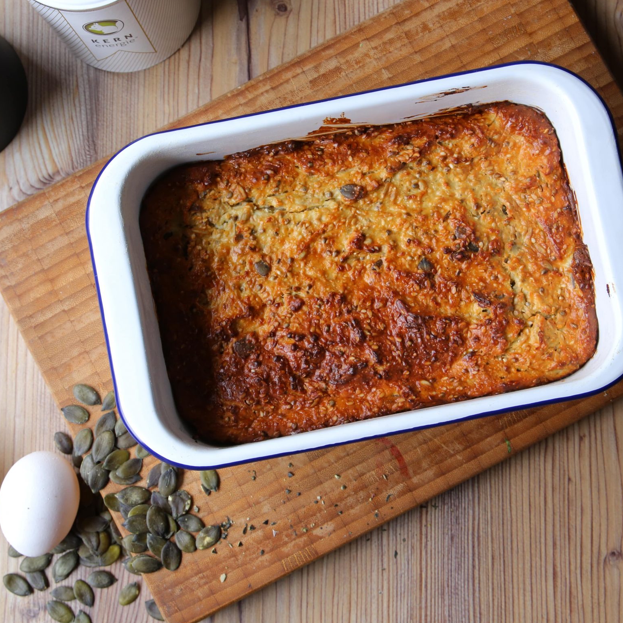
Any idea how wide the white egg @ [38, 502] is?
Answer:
About 4.5cm.
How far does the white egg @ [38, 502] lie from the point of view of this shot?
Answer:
About 43.3cm.
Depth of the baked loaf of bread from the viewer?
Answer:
About 38.7cm.
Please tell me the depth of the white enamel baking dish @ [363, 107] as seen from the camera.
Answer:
About 37.0cm.
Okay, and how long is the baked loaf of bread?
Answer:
About 21.7cm.
